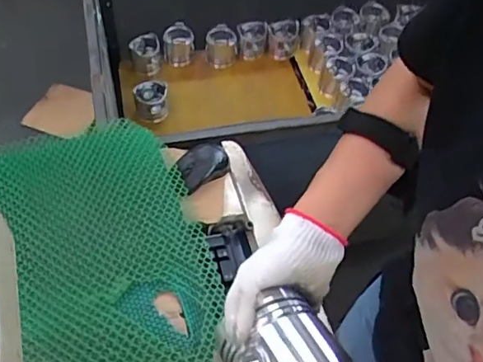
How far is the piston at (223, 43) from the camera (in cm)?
157.0
